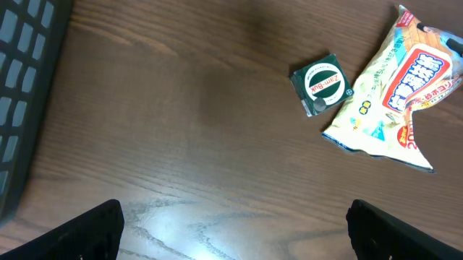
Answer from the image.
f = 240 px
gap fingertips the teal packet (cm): 25.7
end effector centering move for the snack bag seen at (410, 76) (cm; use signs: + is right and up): 22.1, 0.6
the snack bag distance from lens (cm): 28.9
